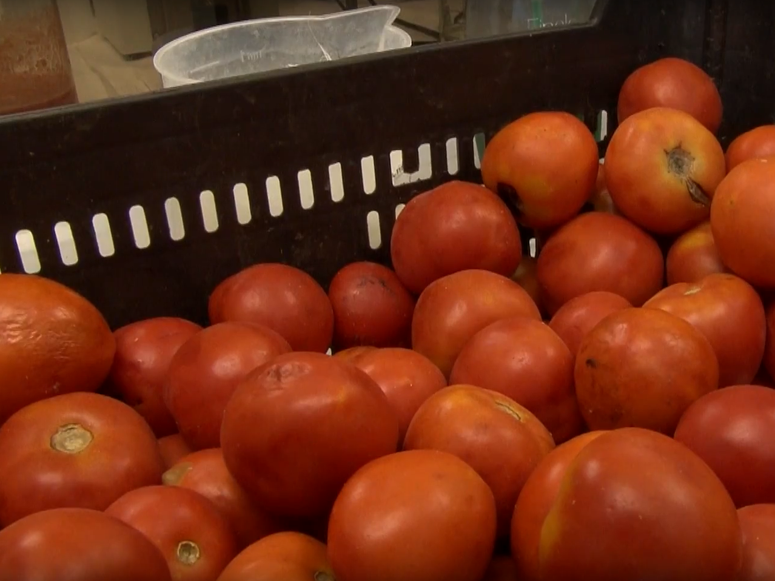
Q1. The point at column 573, row 403 or the red tomato at column 304, row 432, which one's closer? Use a full sentence.
A1. Between the red tomato at column 304, row 432 and the point at column 573, row 403, the one that comes first in depth is the red tomato at column 304, row 432.

Q2. The point at column 195, row 151 or the bruised tomato at column 70, row 457, which one's closer? Use a full sentence.
A2. Between the bruised tomato at column 70, row 457 and the point at column 195, row 151, the one that comes first in depth is the bruised tomato at column 70, row 457.

Q3. camera to the point at column 121, row 121 distance pls
Give it in inches. Use a full sentence.
A3. The depth of the point at column 121, row 121 is 27.0 inches.

Q4. Give me the depth of the point at column 643, row 356. Give it in inches. Use a full sentence.
A4. Looking through the camera, the point at column 643, row 356 is about 24.8 inches away.

